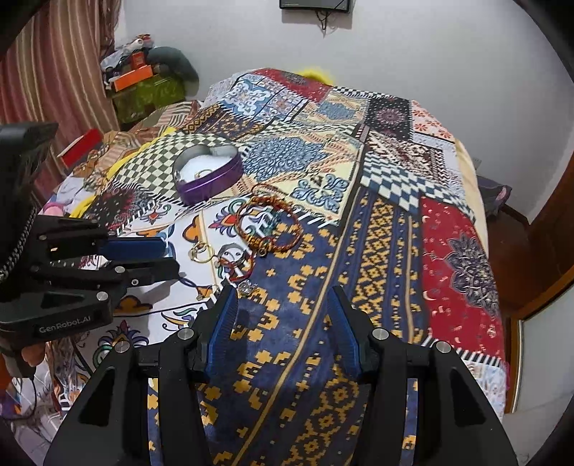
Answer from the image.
1. Can you tell me whether the surface at (147, 129) or the surface at (158, 81) is closer to the camera?
The surface at (147, 129)
2. Along the viewing direction, how far away is the surface at (120, 282)?
10.6 cm
3. How far off is the surface at (153, 303) from whoever took this picture?
13.9 cm
4. What depth does the camera see the surface at (160, 198) at?
28.8 cm
5. Looking at this photo, what's the depth of the surface at (163, 308)?
13.7 cm
6. Can you tell how far the surface at (293, 52) is from the camera?
101.5 cm
